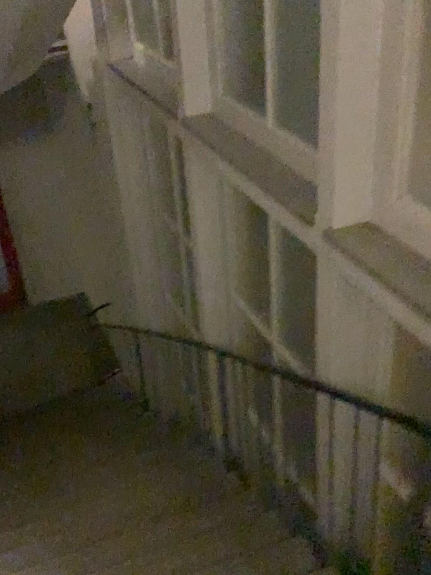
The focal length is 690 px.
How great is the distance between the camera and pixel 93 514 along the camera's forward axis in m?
3.98

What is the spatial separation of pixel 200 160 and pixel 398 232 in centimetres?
190

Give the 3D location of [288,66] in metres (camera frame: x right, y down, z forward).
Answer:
(0.31, -0.95, 2.96)

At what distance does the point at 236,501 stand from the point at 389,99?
2.33 metres

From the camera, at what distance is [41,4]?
385 centimetres

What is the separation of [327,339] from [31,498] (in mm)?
2514

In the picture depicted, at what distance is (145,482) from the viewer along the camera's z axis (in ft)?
14.2

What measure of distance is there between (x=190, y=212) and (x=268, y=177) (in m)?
1.21

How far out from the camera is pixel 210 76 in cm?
386

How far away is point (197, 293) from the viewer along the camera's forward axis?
4.63 m

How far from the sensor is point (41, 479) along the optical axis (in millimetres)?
4840

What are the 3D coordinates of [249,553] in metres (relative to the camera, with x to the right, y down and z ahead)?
(0.15, 1.19, 3.08)

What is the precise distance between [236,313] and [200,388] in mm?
677

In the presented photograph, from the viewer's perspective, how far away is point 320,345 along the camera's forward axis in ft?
9.95

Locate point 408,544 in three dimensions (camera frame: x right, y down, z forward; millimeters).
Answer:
(621, 825, 2201)

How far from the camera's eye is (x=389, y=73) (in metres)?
2.31

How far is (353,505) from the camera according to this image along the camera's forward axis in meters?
3.24

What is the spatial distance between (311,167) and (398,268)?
842 mm
